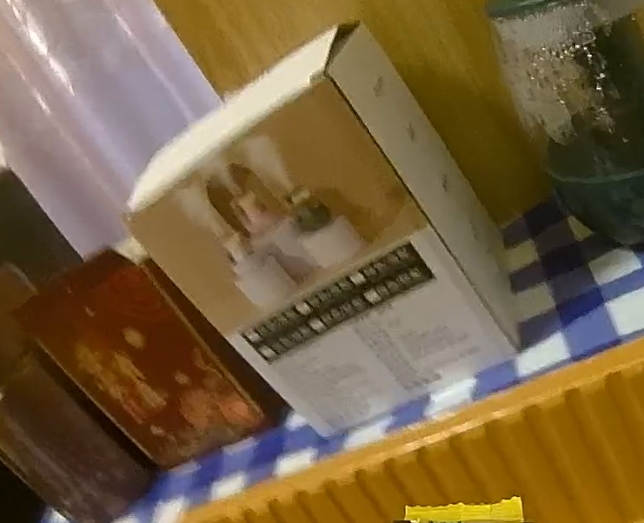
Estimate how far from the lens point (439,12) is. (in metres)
It's about 0.398m away.
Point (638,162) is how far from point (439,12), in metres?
It comes to 0.168m.
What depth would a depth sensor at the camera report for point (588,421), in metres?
Looks like 0.206m.
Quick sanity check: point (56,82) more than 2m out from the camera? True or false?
False
